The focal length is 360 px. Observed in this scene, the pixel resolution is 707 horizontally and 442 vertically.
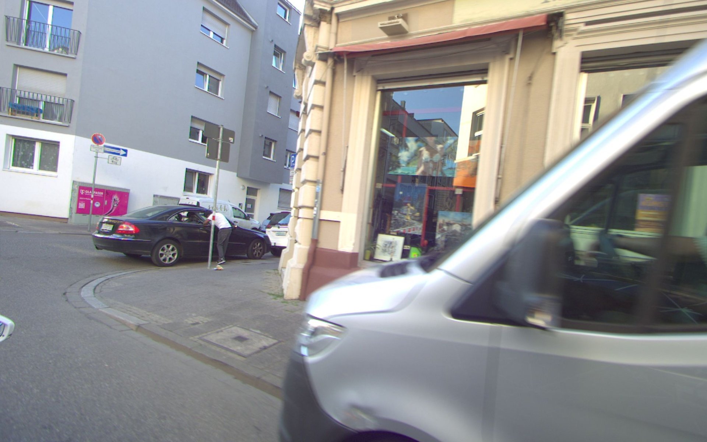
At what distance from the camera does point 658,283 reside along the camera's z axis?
116cm

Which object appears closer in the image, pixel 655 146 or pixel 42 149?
pixel 655 146

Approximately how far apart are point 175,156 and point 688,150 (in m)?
20.1

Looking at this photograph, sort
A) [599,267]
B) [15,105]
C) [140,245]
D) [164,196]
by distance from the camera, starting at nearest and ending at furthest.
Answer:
[599,267]
[140,245]
[15,105]
[164,196]

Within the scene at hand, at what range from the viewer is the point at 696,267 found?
1.10 meters

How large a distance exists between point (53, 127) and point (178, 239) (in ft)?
33.9

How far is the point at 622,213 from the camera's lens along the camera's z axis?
43.6 inches

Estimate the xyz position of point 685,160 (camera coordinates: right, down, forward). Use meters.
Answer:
(0.91, -0.19, 1.00)

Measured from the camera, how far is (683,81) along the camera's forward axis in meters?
1.10

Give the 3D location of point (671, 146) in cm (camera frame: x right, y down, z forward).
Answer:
(92, -24, 106)

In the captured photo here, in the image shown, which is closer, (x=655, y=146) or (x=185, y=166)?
(x=655, y=146)

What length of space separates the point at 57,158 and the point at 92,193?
185 centimetres

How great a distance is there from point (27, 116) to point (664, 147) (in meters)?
19.2

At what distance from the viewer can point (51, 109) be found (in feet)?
46.9

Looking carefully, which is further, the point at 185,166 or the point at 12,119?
the point at 185,166

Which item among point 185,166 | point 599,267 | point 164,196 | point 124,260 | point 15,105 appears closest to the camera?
point 599,267

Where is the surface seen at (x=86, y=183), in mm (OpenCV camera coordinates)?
(-11023, -1861, 14919)

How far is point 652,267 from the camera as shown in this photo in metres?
1.01

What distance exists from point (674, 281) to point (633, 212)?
218 millimetres

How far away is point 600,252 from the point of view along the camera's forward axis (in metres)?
1.16

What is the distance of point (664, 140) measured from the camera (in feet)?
3.53

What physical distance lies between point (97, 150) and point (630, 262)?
16441 mm

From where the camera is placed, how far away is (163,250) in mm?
8462
